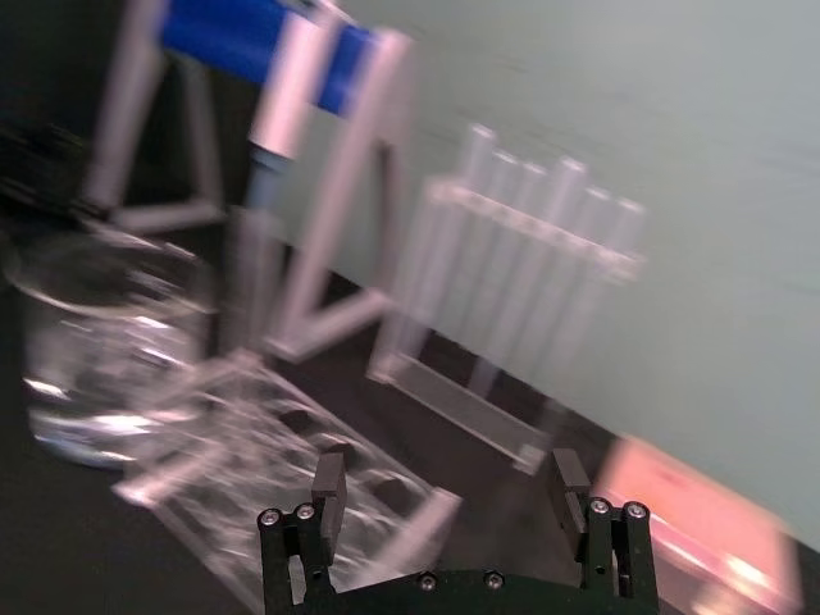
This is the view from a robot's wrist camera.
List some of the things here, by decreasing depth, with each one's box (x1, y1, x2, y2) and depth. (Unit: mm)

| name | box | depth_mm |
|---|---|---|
| clear test tube rack | [369, 126, 644, 474] | 806 |
| white pipette stand | [83, 0, 415, 361] | 390 |
| pink box | [593, 438, 802, 615] | 316 |
| glass beaker | [9, 231, 213, 468] | 252 |

